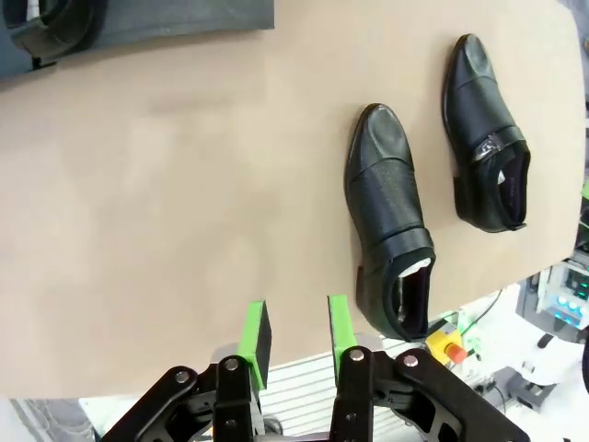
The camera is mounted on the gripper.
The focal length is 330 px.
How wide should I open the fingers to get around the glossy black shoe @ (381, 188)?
76 mm

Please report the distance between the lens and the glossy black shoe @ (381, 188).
342 mm

